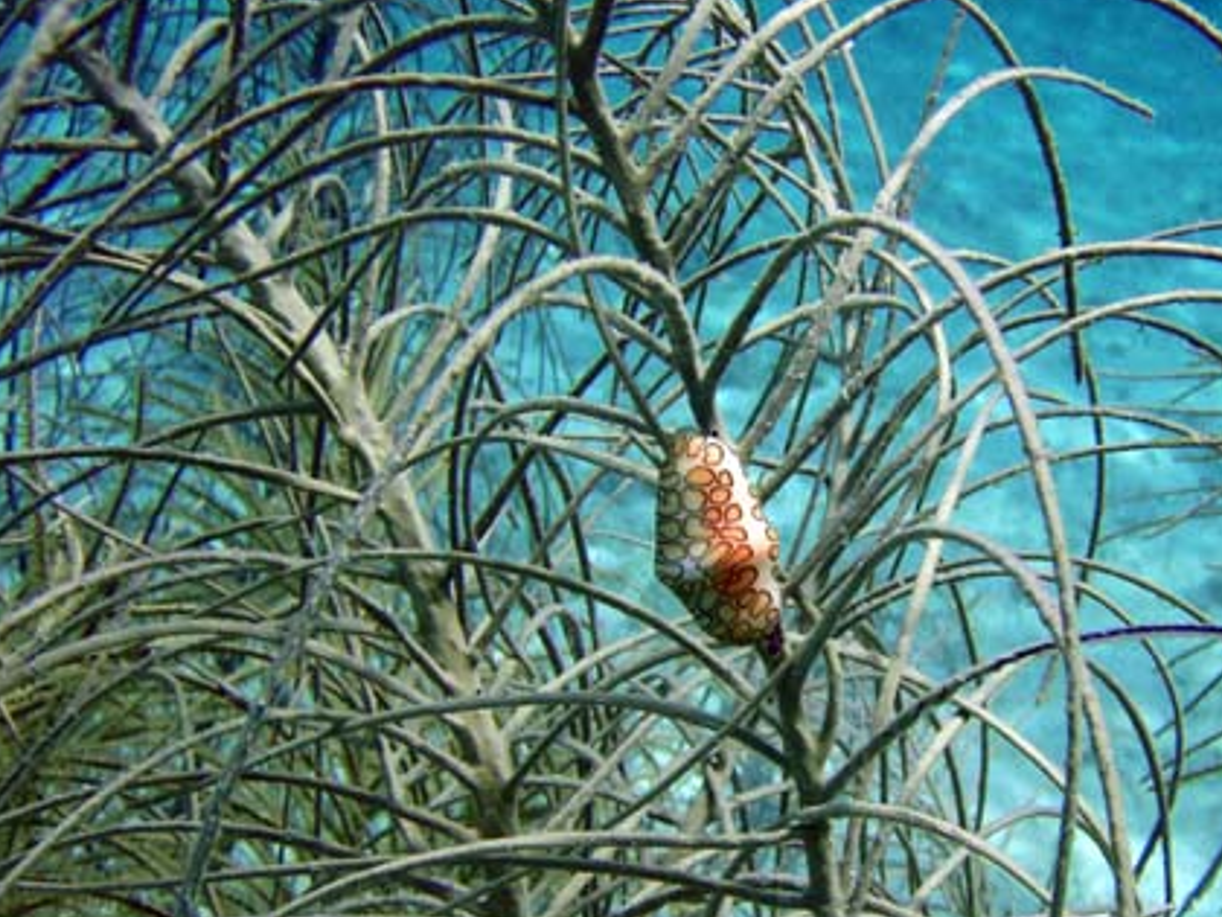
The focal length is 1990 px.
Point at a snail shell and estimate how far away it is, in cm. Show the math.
Position in the image: (717, 542)
Edges: (685, 435), (749, 641)
Size in pixels = √((749 − 685)² + (641 − 435)²) = 216 px
Actual size ≈ 2.7 cm
Distance from the camera = focal length × actual size ÷ size in pixels = 1990 × 2.7 ÷ 216 = 24.9 cm
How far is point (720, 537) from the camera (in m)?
0.25
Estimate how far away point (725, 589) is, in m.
0.24
